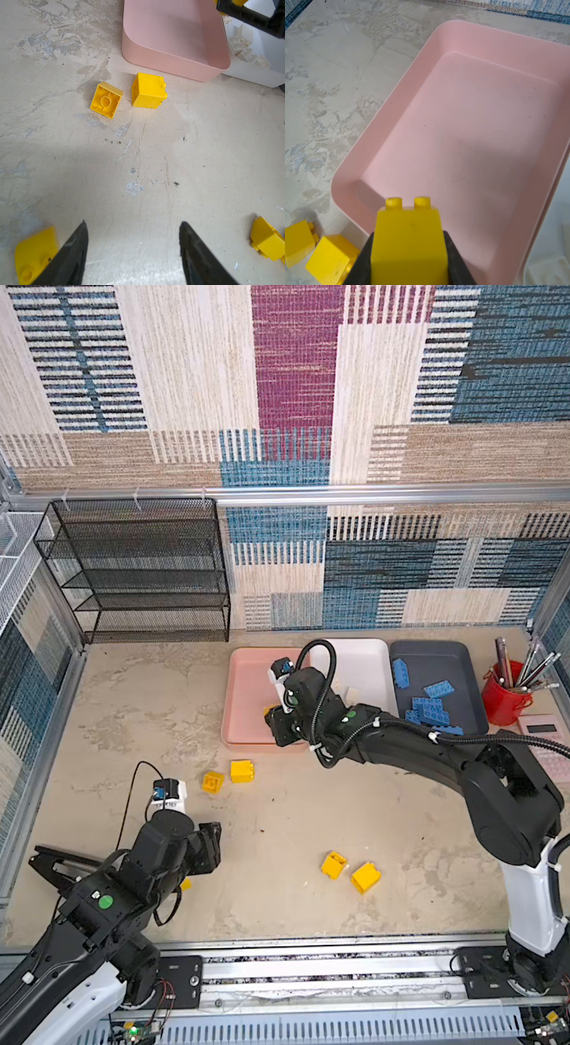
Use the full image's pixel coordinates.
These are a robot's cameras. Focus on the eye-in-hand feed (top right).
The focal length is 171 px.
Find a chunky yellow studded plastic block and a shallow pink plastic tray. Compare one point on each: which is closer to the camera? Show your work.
Chunky yellow studded plastic block: at (408, 236), depth: about 7.9 cm
Shallow pink plastic tray: at (470, 131), depth: about 21.5 cm
Compare the depths: 7.9 < 21.5
Answer: chunky yellow studded plastic block
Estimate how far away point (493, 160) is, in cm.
19.8
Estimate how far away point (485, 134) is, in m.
0.21
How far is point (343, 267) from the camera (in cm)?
16.4
